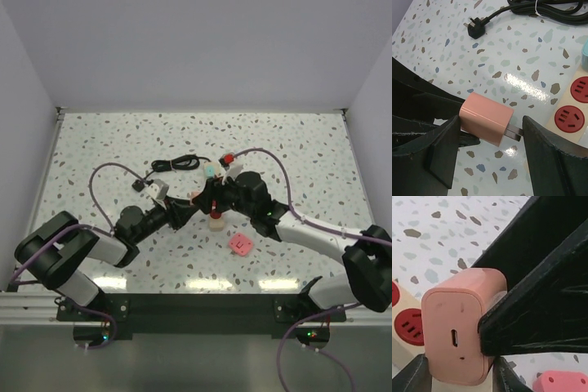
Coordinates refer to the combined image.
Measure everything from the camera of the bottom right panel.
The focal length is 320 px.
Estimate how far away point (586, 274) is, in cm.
11.2
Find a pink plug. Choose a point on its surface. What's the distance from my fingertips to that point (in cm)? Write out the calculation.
Where the fingertips would meet: pixel (461, 362), depth ≈ 14.8 cm
Pink plug: pixel (461, 326), depth ≈ 12.7 cm
Ahead = object depth - fingertip depth = 12.7 - 14.8 = -2.1 cm
Right of the fingertips ≈ 0.1 cm
Down from the fingertips ≈ -1.8 cm
Straight-line distance = √(ahead² + right² + down²) = √((-2.1)² + 0.1² + (-1.8)²) = 2.8 cm
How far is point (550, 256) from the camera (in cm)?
11.5
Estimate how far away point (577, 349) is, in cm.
12.3
